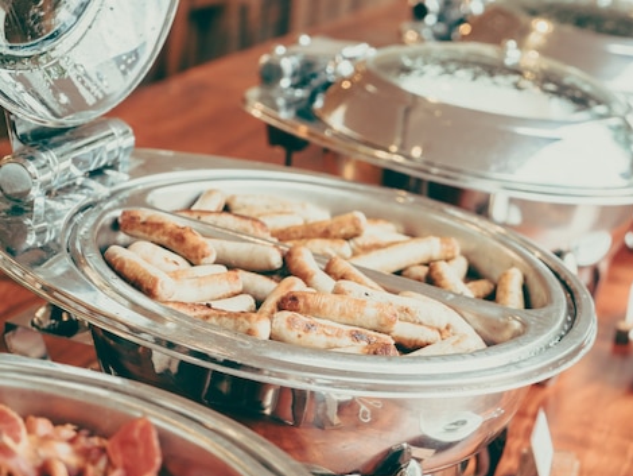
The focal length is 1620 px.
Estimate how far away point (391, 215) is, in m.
1.40
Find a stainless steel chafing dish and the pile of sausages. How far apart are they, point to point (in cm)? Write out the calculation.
Stainless steel chafing dish: pixel (478, 135), depth: about 149.6 cm
Pile of sausages: pixel (302, 275), depth: about 124.7 cm
Gap across the image: about 19.5 cm
Depth gap = 149.6 - 124.7 = 24.9 cm
Straight-line distance = sqrt(gap across the image^2 + depth gap^2) = sqrt(19.5^2 + 24.9^2) = 31.6 cm
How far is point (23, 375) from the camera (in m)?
1.05
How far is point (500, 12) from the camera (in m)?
1.98
